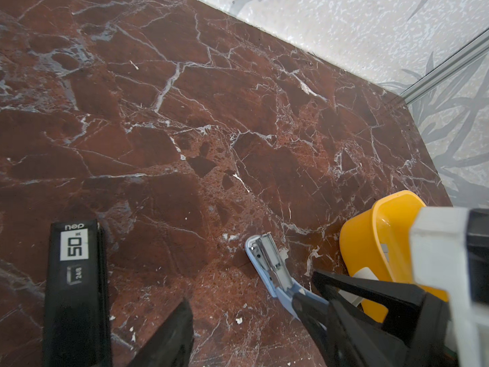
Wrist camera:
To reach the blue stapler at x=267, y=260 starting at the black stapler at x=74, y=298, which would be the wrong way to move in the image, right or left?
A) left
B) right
A)
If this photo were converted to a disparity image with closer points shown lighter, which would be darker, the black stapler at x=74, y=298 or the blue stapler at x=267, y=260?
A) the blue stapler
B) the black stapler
A)
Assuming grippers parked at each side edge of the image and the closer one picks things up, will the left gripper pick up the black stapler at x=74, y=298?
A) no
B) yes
B)
